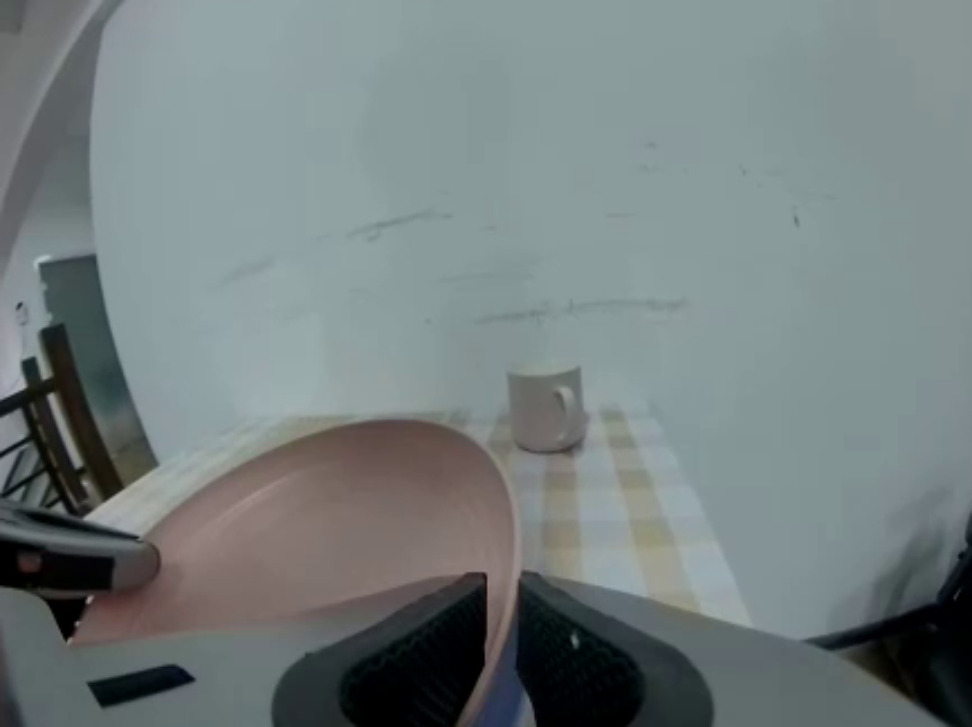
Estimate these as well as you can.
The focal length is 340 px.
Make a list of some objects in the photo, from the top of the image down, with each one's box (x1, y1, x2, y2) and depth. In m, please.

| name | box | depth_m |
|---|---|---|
| white mug | [507, 368, 586, 453] | 0.345 |
| checkered tablecloth | [90, 404, 750, 626] | 0.270 |

